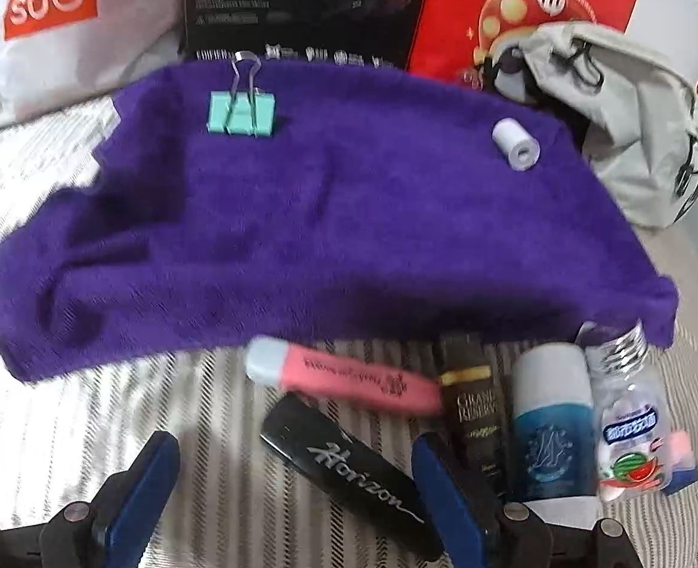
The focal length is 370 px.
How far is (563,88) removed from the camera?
248 mm

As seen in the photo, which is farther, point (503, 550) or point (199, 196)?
point (199, 196)

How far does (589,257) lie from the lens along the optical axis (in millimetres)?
221

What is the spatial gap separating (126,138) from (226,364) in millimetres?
133

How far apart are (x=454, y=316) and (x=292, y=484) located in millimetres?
86

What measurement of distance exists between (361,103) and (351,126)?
3.2 centimetres

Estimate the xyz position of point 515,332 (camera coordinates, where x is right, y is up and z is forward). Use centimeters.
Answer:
(7.7, -2.0, 15.6)

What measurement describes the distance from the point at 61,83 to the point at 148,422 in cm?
30.0

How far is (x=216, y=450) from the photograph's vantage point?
0.369 ft

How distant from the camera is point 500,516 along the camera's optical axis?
66mm

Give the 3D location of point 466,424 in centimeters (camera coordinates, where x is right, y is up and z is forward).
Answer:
(4.3, -4.8, 11.9)

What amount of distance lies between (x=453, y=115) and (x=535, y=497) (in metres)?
0.273

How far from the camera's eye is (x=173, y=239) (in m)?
0.148

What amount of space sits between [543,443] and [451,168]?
184 millimetres

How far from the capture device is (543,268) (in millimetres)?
198

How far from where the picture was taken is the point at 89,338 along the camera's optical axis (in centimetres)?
11.3

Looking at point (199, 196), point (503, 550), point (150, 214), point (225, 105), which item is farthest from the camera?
point (225, 105)

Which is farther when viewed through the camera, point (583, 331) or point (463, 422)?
point (583, 331)

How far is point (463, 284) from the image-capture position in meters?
0.132

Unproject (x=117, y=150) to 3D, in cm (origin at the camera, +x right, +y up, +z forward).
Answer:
(-11.0, 7.2, 14.7)

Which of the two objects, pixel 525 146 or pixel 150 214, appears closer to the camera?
pixel 150 214

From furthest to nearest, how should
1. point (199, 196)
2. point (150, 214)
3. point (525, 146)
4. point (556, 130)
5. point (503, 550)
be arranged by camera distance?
point (556, 130), point (525, 146), point (199, 196), point (150, 214), point (503, 550)

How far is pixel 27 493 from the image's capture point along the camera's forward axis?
8.1 cm
